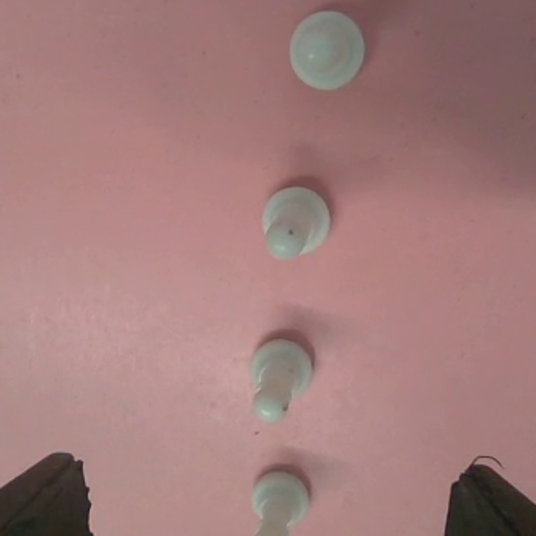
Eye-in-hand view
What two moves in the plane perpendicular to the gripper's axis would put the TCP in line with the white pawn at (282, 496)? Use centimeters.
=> right 0.2 centimeters, then down 5.7 centimeters
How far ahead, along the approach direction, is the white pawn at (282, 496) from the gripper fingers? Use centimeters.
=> about 5.7 centimeters
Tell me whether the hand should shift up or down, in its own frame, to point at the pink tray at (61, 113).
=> up
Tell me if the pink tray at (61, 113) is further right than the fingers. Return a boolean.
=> false
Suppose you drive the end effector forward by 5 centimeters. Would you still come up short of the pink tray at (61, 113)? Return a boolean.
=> true
